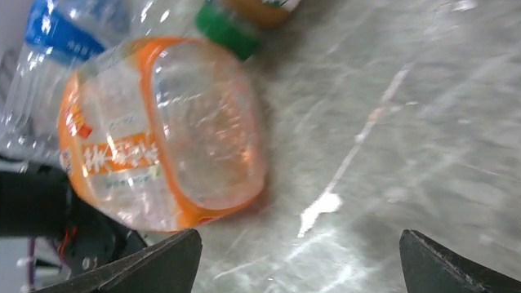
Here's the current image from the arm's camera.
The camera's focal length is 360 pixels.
From the camera's view, which way would the orange-wrapped bottle seen at <162, 157> have to be slid to move it away from the gripper, left or right?
A: left
B: right
A
To tow the orange-wrapped bottle seen at <162, 157> further from the centre of the photo, which side of it should the rope be tied to, right or left?
A: right
B: left
B
